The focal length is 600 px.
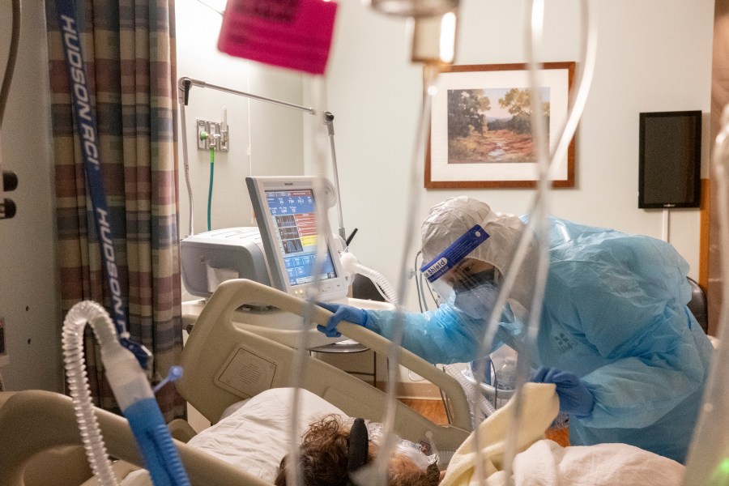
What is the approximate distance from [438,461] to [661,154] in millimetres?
2571

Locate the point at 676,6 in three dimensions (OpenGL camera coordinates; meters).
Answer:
(1.74, 1.32, -3.36)

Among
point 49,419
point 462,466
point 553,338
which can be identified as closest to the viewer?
point 49,419

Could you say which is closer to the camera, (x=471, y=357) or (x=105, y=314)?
(x=105, y=314)

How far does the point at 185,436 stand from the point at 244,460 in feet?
1.36

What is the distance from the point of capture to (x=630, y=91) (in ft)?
11.2

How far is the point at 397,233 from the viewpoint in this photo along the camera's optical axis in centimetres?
373

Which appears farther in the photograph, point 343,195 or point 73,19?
point 343,195

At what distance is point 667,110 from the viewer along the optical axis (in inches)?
134

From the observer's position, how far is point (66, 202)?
1655 mm

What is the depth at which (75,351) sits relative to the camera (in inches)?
19.3

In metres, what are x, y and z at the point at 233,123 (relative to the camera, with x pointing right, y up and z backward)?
(-0.62, 0.56, -2.85)

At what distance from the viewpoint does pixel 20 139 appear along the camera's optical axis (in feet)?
5.14

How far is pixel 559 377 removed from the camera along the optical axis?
1.31 m

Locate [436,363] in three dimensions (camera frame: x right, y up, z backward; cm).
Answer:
(22, -37, -187)

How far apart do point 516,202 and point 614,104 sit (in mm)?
774

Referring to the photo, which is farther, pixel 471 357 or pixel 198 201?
pixel 198 201

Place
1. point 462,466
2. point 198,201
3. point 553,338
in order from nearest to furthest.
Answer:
point 462,466 → point 553,338 → point 198,201

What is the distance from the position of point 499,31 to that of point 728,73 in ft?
4.05

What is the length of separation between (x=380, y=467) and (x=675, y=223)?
11.6ft

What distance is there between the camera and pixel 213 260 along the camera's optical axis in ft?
6.82

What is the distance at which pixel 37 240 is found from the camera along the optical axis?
1.65 m

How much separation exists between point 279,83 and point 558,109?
5.28ft
